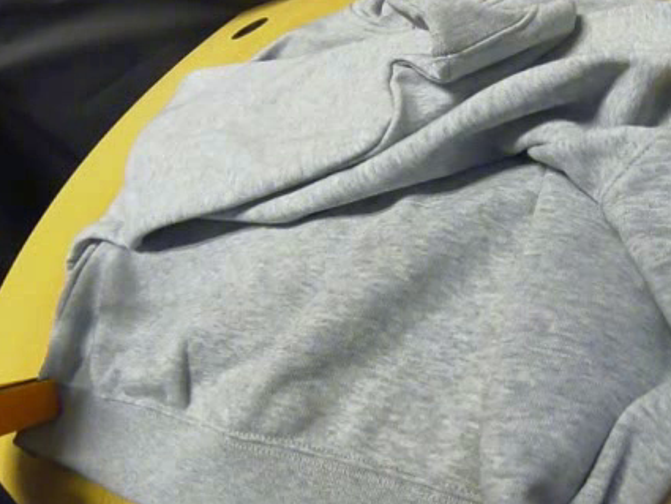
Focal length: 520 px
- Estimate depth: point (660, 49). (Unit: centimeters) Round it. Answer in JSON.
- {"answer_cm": 21}
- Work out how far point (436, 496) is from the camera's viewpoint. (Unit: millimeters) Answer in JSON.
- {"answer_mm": 142}
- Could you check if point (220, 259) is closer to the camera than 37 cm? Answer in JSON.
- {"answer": true}
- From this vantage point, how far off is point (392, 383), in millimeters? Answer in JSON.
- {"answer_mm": 177}
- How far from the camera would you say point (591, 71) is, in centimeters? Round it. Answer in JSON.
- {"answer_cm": 18}
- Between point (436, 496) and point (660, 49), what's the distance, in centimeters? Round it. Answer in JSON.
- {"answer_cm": 26}
